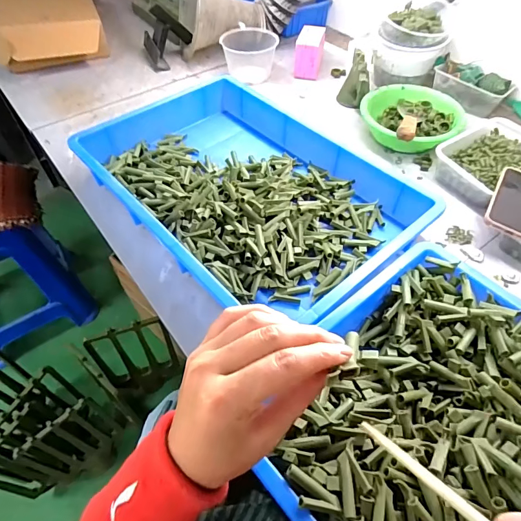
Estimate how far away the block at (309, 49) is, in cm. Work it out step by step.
Endpoints: (312, 25), (304, 79)
True size ≈ 14.2 cm
Size in pixels = √((312 - 304)² + (79 - 25)²) = 55 px
Focal length ≈ 380 px
Depth = focal length · true size / size in pixels = 380 · 14.2 / 55 = 98.1 cm
